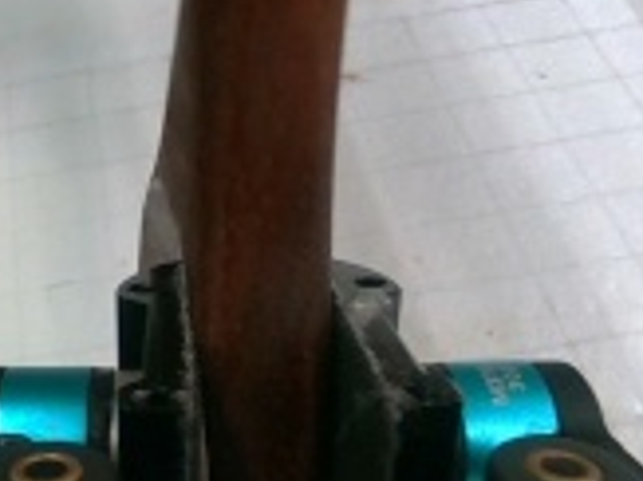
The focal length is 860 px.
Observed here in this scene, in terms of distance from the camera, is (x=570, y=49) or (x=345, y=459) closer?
(x=345, y=459)

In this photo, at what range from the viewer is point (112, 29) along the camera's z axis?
26.7 centimetres

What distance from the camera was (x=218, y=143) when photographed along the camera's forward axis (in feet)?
0.28

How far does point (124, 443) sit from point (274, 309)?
0.074ft

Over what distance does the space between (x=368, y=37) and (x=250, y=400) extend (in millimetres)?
196

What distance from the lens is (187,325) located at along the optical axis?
0.09 meters

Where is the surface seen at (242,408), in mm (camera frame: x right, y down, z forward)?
(-8, 17, 84)

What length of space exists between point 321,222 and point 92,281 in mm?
124

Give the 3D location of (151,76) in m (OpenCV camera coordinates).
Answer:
(-0.051, -0.048, 0.253)

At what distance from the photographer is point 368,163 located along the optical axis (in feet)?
0.76

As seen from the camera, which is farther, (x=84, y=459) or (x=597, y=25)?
(x=597, y=25)

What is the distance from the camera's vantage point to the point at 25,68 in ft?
0.83

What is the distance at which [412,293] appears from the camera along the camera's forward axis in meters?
0.20

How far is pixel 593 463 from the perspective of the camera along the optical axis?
0.239ft

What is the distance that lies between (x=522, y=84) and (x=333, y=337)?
0.17m

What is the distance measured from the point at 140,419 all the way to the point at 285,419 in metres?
0.02

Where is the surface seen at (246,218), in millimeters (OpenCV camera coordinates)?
(-8, -2, 87)

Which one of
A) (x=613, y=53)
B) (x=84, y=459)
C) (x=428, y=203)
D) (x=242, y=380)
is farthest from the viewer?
(x=613, y=53)

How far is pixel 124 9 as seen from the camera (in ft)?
0.90

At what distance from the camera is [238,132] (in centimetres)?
8.6

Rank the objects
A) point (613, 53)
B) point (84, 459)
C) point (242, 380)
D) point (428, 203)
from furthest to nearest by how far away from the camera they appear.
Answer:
point (613, 53), point (428, 203), point (242, 380), point (84, 459)

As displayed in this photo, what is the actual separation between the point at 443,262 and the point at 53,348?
0.09m
